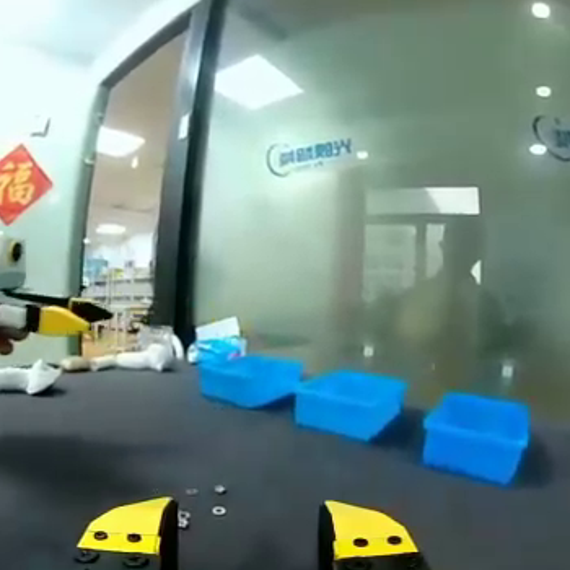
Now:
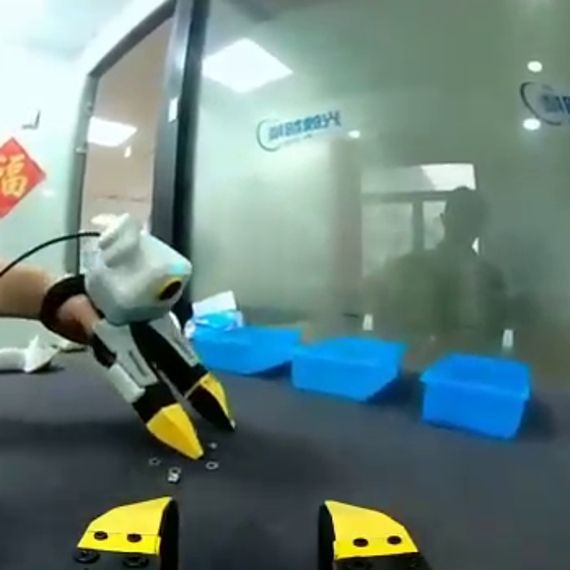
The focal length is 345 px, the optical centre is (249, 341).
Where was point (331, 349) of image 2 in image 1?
[334, 380]
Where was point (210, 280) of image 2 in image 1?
[215, 303]
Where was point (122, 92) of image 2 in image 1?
[133, 102]
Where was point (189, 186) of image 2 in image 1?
[197, 204]
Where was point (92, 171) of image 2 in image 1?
[99, 181]
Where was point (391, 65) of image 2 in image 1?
[404, 90]
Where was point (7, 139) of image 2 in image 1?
[16, 145]
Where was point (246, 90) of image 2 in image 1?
[257, 106]
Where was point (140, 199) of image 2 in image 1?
[146, 210]
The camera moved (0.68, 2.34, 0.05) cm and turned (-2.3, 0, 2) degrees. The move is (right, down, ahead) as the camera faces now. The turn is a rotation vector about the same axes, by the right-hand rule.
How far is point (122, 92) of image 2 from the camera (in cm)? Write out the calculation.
Match in image 1: (133, 102)
Lens distortion: too large to triangulate
Depth by eye ≈ 134.1 cm
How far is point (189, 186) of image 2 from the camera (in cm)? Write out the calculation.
Match in image 1: (197, 204)
Lens distortion: too large to triangulate
Depth by eye ≈ 98.3 cm
